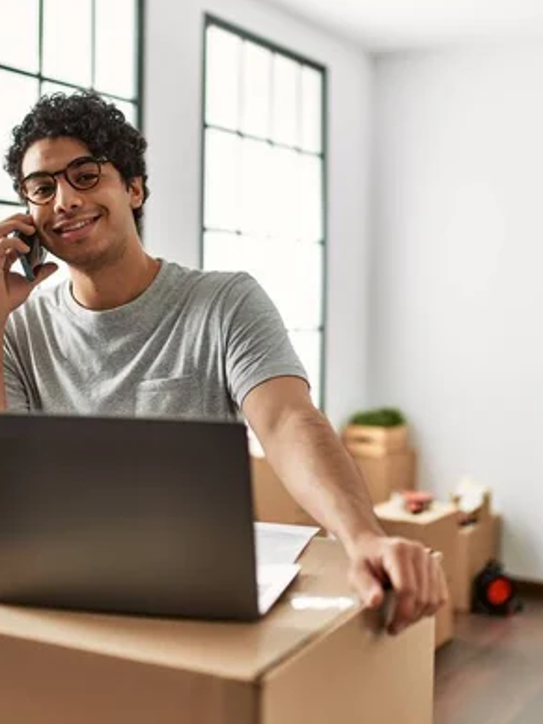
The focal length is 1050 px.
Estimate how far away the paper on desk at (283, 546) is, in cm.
117.2
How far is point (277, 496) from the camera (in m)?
4.02
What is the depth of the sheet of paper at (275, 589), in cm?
98.3
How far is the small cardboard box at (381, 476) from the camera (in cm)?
489.1
